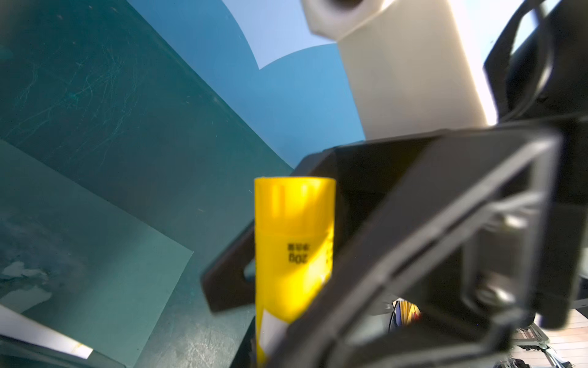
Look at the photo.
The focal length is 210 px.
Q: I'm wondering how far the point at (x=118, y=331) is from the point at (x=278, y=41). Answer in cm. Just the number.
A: 43.4
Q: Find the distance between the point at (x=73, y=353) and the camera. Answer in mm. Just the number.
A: 144
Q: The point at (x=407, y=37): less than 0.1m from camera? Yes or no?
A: Yes.
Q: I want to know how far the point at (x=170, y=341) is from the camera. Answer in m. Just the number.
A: 0.186
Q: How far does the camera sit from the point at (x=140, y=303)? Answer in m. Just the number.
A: 0.182
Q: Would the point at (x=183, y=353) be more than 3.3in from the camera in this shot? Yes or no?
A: Yes.
